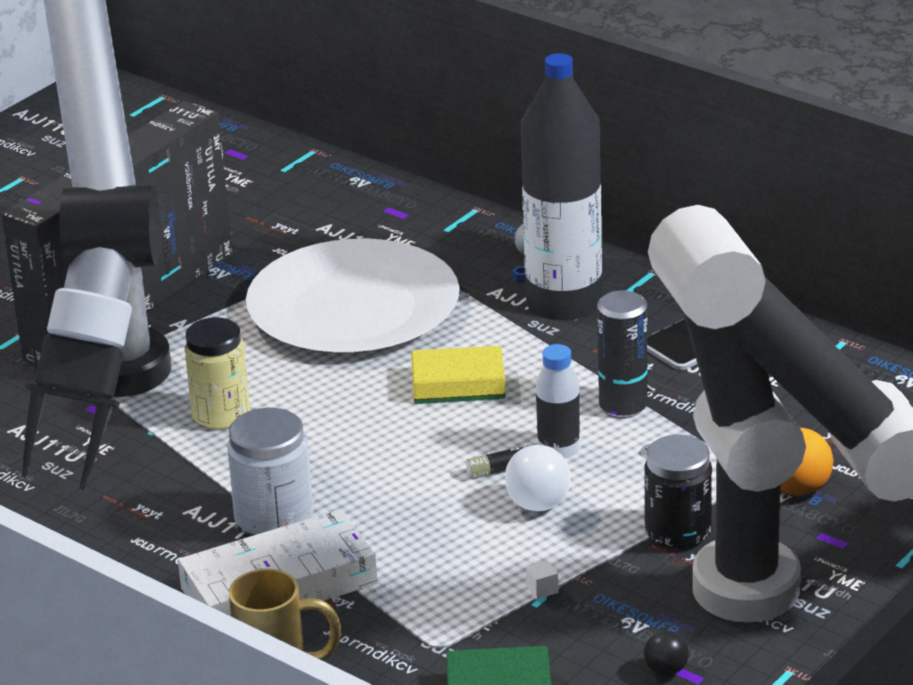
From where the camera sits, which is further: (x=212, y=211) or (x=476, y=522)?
(x=212, y=211)

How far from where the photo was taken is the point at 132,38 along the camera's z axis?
384.0 centimetres

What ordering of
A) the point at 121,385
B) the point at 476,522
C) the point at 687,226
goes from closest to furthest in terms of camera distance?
the point at 687,226, the point at 476,522, the point at 121,385

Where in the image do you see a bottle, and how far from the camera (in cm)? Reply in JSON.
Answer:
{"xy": [558, 402], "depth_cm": 299.4}

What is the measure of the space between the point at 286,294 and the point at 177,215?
6.13 inches

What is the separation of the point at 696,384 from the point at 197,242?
628mm

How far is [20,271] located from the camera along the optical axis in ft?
10.394

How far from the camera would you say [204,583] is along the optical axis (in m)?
2.815

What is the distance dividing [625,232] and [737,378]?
79.0 centimetres

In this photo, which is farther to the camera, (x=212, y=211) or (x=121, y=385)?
(x=212, y=211)

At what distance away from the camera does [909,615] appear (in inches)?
92.54

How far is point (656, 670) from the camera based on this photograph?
2716 millimetres

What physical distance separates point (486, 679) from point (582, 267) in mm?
683

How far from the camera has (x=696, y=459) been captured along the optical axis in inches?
112.25

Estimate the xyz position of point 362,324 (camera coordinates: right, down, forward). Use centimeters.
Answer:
(-10.7, -2.1, 326.5)

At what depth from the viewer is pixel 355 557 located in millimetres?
2841

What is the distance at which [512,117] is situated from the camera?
11.339ft

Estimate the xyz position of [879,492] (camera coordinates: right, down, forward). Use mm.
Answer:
(398, 141, 2691)
